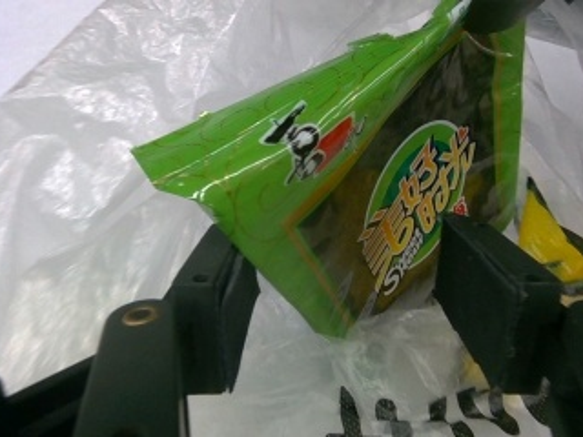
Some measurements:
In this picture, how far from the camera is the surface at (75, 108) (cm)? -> 22.9 cm.
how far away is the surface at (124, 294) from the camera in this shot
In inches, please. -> 7.1 in.
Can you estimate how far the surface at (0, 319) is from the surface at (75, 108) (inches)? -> 4.7 in.
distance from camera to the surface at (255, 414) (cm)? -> 16.2 cm.
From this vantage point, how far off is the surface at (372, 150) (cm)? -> 8.1 cm.
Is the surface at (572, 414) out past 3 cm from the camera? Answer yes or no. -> Yes.
